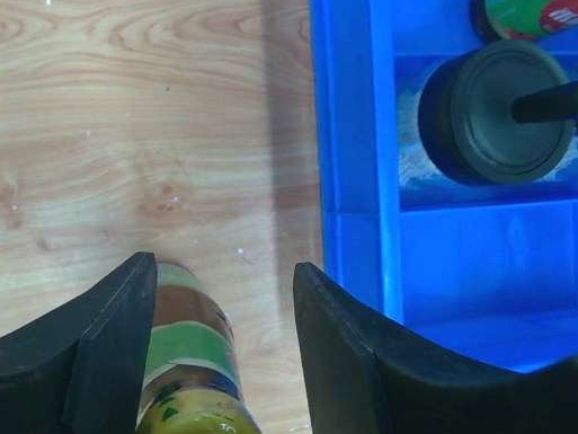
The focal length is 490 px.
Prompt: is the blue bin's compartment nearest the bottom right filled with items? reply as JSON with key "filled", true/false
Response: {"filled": false}

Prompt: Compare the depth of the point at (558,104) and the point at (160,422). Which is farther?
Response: the point at (558,104)

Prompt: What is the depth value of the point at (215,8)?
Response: 11.4 inches

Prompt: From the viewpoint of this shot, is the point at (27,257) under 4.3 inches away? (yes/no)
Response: no

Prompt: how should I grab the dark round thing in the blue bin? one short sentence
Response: Open the jaws and come down from above onto the rod-like part sticking out of it, keeping clear of the bin walls.

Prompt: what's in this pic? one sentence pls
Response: A wrist-camera view of a black two-fingered gripper over a wood-grain surface, with a banded green and brown object near the fingers and a blue compartmented bin holding a dark round item on the right.

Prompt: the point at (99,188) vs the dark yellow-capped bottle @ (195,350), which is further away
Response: the point at (99,188)

